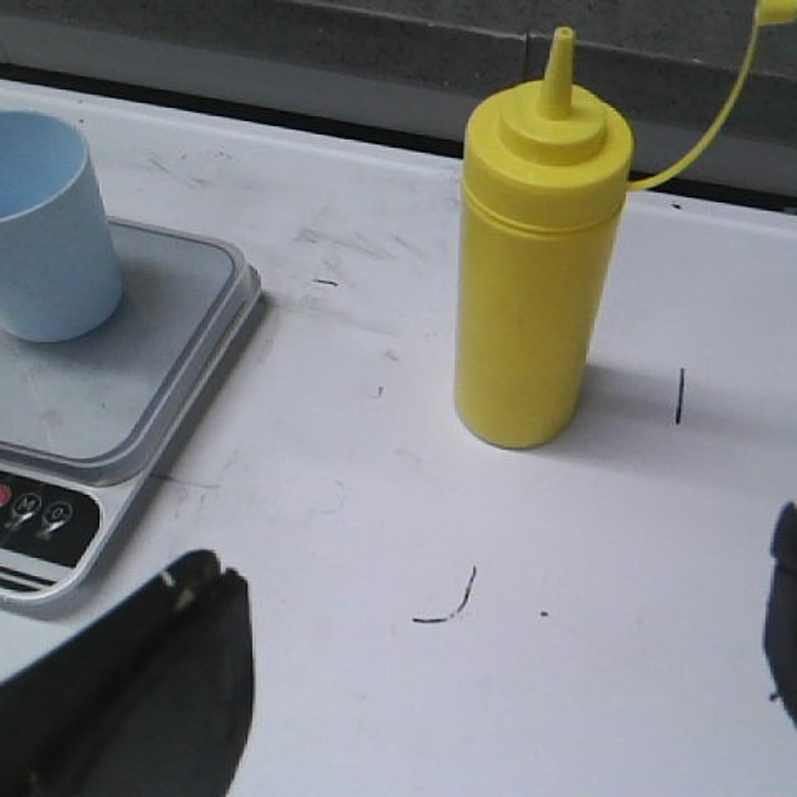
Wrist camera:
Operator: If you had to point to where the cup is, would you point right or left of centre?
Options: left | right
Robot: left
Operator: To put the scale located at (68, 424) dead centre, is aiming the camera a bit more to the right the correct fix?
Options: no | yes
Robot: no
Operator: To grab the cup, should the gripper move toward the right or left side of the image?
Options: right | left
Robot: left
